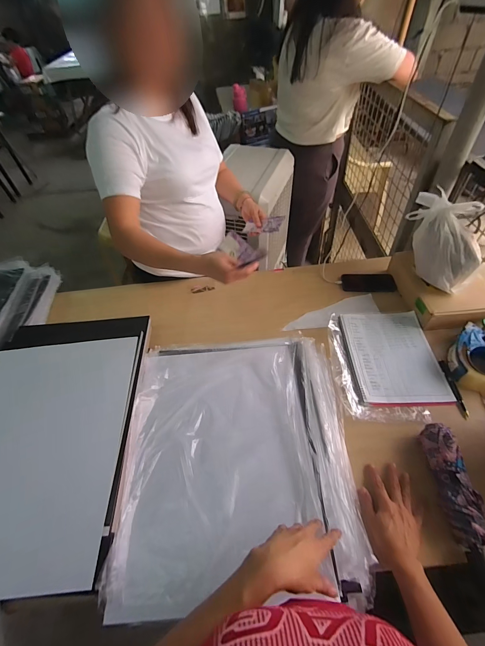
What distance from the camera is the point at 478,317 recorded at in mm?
813

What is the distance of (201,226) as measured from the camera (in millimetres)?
977

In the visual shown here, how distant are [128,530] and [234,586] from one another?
0.30 m

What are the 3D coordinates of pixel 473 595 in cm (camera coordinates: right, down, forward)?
(73.3, 86.7, 92.6)

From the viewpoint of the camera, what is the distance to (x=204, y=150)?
0.94 meters

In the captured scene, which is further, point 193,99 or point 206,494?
point 193,99

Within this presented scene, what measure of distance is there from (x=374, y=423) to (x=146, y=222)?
86.6 cm

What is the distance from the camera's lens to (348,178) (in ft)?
6.23

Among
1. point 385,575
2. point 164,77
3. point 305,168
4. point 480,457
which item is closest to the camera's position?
point 385,575

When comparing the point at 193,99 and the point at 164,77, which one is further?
the point at 193,99

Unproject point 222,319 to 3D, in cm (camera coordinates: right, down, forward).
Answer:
(-6.4, -1.0, 92.6)

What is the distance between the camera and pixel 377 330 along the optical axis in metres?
0.86

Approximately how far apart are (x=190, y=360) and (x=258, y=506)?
0.38 meters

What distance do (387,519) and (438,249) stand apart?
2.219ft

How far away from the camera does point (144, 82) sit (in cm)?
76.8

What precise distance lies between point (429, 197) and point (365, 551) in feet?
2.85

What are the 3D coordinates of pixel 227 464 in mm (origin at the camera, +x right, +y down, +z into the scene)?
(-33, 303, 624)

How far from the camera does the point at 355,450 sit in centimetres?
65.4

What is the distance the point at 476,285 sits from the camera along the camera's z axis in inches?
34.06

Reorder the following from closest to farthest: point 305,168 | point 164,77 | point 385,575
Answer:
point 385,575 → point 164,77 → point 305,168

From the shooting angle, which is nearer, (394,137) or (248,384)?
(248,384)

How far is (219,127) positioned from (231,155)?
0.78m

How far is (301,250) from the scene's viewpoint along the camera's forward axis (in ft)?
6.82
